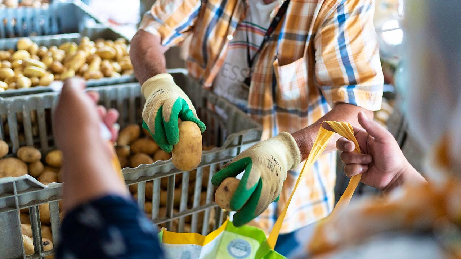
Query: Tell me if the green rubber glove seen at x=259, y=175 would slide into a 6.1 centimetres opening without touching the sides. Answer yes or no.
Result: no
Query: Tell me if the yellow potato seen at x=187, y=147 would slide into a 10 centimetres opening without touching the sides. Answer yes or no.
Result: yes
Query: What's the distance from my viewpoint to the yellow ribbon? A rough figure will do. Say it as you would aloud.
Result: one hundred one centimetres
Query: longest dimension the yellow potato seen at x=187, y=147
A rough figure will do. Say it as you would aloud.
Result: nine centimetres
